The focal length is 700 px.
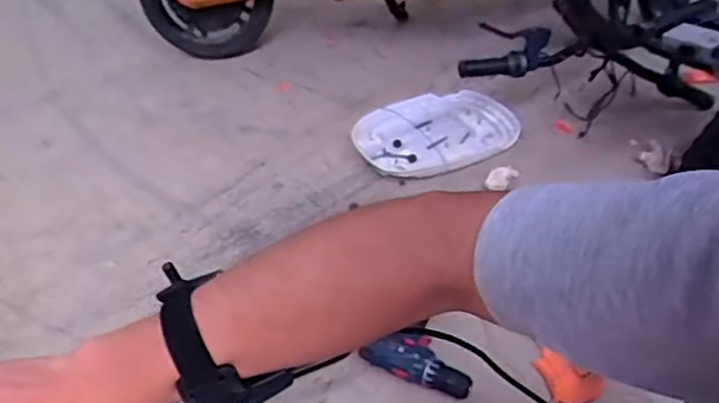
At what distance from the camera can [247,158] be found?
63.19 inches

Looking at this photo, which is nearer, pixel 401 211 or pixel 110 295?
pixel 401 211

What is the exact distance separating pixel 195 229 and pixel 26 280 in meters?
0.33

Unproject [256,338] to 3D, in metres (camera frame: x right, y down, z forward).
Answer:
(-0.057, 0.076, 0.391)

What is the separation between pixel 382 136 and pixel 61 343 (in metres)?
0.81

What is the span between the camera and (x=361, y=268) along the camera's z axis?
0.37 metres

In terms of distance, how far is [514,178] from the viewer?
4.840 ft

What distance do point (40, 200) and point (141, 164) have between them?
23.0 cm

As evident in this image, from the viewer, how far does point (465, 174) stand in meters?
1.51

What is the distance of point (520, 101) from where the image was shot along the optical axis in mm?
1751

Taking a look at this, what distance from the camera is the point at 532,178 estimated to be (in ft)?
4.94

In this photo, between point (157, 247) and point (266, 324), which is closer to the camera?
point (266, 324)

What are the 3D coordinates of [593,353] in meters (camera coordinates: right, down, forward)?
(0.116, 0.076, 0.347)

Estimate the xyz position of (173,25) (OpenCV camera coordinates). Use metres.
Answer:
(-0.534, -0.507, 2.014)

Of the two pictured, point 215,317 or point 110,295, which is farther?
point 110,295

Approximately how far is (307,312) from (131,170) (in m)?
1.33

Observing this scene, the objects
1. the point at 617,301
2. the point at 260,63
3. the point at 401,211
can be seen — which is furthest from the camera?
the point at 260,63

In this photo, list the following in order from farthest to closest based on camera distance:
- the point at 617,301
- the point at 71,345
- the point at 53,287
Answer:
the point at 53,287 > the point at 71,345 > the point at 617,301

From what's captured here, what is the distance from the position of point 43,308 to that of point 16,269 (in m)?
0.13

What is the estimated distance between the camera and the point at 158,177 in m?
1.56

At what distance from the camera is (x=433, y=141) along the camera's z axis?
5.228 feet

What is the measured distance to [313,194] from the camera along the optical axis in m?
1.49

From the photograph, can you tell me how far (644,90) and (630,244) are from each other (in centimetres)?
141.0
